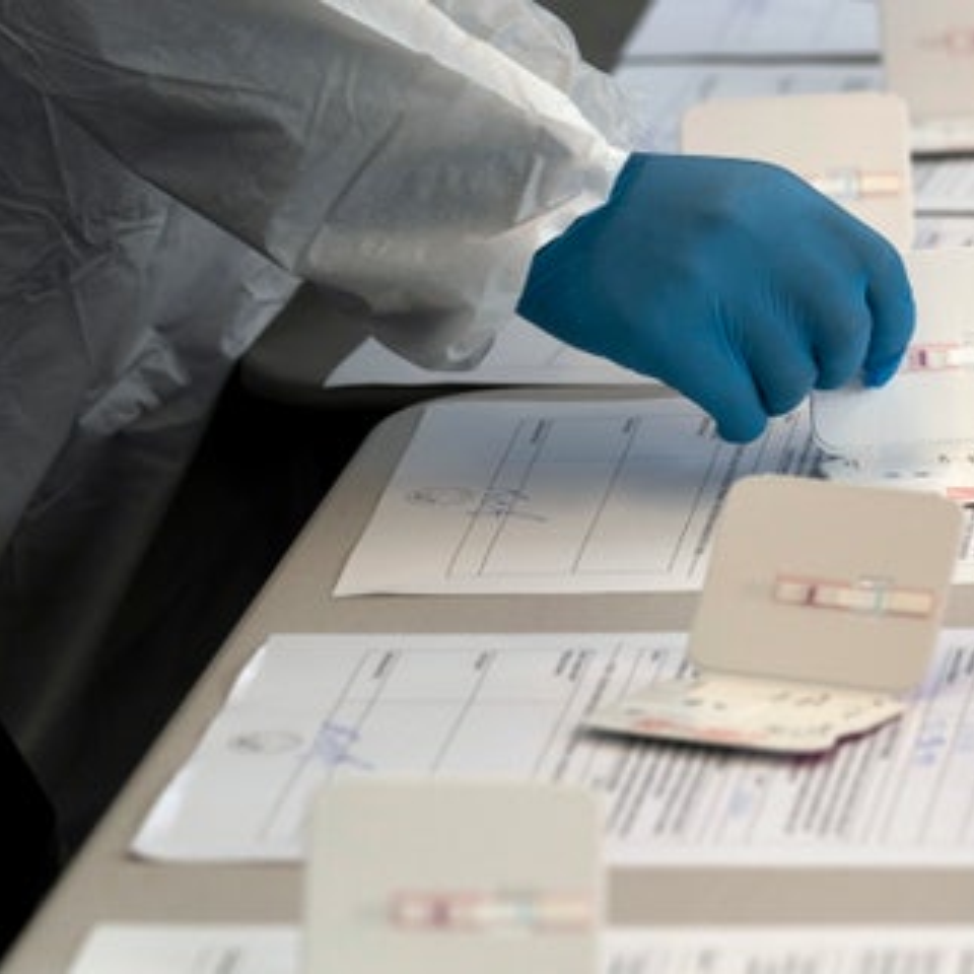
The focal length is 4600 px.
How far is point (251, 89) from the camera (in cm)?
156.9
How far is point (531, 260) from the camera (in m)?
1.59
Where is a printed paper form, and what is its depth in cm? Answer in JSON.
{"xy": [665, 802], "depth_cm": 131.3}
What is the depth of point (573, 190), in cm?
156.8
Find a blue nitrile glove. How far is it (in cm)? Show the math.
Position in the image: (725, 287)
Endpoints: (537, 254), (911, 321)
Size in the image = √((911 − 537)² + (321 − 254)²) = 380 px
Actual size ≈ 12.8 cm
Depth = focal length × actual size / size in the image = 4600 × 12.8 / 380 = 154.9 cm
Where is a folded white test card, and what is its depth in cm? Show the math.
Position in the image: (805, 619)
Endpoints: (662, 738), (948, 500)
Size in the image = √((948 − 662)² + (738 − 500)²) = 372 px
Actual size ≈ 11.0 cm
Depth = focal length × actual size / size in the image = 4600 × 11.0 / 372 = 136.0 cm
